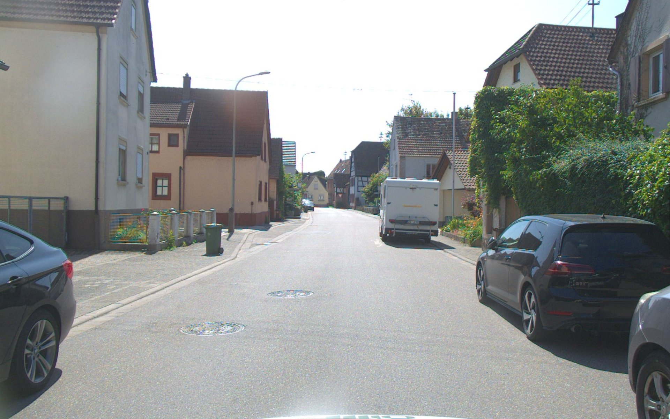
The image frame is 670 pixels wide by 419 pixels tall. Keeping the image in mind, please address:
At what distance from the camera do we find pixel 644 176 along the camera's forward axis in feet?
28.5

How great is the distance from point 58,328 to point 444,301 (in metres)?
6.05

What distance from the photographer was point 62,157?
56.2ft

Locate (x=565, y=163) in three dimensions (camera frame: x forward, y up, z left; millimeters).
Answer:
(11369, 813, -4530)

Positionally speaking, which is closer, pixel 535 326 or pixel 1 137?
pixel 535 326

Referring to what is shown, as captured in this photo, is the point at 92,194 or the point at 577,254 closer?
the point at 577,254

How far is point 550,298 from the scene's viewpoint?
618 cm

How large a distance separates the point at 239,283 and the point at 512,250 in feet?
19.2

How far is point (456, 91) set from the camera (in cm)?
2453

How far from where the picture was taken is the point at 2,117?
55.2ft

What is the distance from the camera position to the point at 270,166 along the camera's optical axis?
48.6 meters

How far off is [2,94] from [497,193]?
51.2 ft

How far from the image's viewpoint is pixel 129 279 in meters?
11.7

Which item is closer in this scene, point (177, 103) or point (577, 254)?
point (577, 254)

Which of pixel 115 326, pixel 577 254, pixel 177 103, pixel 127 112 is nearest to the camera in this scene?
pixel 577 254

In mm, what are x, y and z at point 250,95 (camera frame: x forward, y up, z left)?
(39963, 7488, 6426)

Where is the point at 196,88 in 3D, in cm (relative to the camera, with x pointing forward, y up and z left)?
(3971, 787, 1011)

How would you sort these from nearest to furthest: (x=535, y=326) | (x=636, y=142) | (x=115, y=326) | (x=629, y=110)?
(x=535, y=326) < (x=115, y=326) < (x=636, y=142) < (x=629, y=110)

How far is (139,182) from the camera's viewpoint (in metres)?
23.2

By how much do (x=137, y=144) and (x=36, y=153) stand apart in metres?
5.44

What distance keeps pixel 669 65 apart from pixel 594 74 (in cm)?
1234

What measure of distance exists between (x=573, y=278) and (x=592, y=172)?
4.77 meters

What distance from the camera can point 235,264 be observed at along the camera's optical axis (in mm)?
15401
